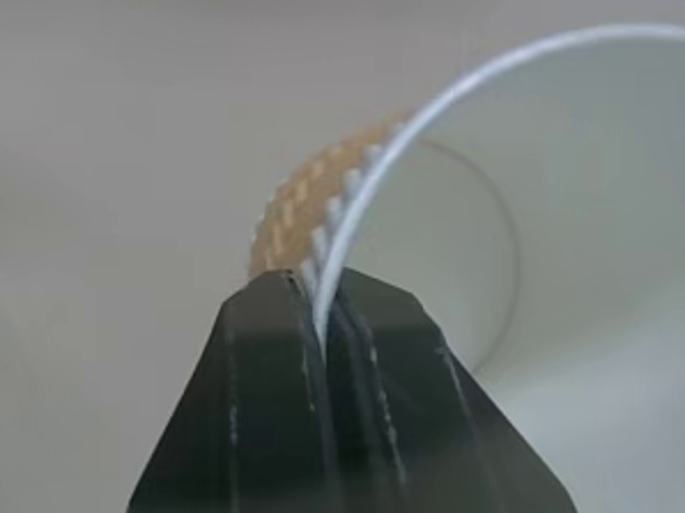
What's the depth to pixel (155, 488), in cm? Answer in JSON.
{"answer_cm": 6.4}

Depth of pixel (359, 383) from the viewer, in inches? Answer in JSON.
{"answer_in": 2.8}

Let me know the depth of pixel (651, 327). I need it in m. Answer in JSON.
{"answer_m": 0.135}

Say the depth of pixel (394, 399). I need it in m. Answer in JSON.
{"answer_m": 0.070}

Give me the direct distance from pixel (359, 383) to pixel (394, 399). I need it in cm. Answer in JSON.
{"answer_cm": 0.4}

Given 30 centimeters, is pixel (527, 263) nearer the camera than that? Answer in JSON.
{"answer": true}

